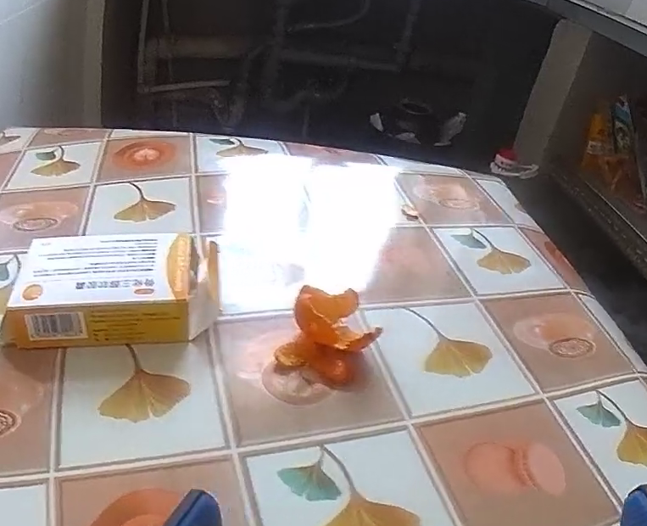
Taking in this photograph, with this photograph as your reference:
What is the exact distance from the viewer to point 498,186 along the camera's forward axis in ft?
1.859

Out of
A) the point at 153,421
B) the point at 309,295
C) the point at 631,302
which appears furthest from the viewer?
the point at 631,302

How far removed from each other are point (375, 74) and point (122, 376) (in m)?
1.417

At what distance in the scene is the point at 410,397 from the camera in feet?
0.984

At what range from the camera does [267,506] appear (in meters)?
0.231

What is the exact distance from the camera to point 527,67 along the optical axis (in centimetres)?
135.7

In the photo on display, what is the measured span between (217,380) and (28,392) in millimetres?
118

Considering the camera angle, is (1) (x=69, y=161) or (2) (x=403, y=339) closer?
(2) (x=403, y=339)

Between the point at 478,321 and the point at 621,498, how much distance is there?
164 millimetres

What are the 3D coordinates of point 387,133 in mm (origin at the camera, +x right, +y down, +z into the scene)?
(150, -329, 1286)

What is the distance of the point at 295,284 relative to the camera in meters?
0.374

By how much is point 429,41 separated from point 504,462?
4.782ft

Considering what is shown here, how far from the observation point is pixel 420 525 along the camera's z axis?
9.01 inches

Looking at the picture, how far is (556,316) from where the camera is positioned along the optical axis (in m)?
0.383

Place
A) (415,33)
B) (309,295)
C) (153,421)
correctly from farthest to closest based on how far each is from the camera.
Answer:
1. (415,33)
2. (309,295)
3. (153,421)

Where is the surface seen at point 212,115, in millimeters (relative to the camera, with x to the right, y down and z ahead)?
(-366, -478, 1617)

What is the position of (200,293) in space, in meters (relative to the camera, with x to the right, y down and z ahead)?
(-0.076, 0.016, 0.315)

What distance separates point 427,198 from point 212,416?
32.8 centimetres

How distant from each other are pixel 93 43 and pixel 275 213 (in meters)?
0.894

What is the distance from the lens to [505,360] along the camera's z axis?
1.100 feet

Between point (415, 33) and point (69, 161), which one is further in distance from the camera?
point (415, 33)

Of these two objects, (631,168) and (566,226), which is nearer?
(631,168)

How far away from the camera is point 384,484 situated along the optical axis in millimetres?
248
